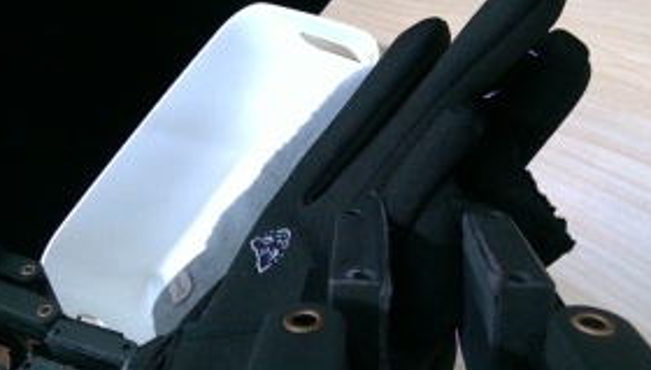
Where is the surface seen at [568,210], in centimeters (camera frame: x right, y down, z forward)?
(14.0, 1.5, 27.9)

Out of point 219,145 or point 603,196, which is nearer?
point 603,196

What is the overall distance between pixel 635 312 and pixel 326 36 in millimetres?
252

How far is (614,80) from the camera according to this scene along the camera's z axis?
0.302m

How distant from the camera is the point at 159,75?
0.604 m

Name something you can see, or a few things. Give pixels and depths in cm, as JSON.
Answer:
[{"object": "glove", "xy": [424, 168], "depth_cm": 9.5}, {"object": "bin", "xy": [189, 178], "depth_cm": 46.0}]

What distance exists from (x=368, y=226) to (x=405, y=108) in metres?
0.032

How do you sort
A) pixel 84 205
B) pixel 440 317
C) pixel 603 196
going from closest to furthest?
pixel 440 317, pixel 603 196, pixel 84 205

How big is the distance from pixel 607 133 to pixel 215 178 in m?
0.326

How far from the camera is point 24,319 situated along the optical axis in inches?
8.28

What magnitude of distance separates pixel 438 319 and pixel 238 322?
0.054m

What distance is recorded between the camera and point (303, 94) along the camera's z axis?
46.8 centimetres

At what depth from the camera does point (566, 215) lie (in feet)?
0.911

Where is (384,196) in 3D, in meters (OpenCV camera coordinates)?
(0.012, 0.002, 0.101)

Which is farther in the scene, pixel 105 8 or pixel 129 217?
pixel 105 8

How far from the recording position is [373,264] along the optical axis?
7.6 cm

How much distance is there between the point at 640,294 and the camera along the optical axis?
9.25 inches

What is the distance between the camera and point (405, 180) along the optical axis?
0.096m
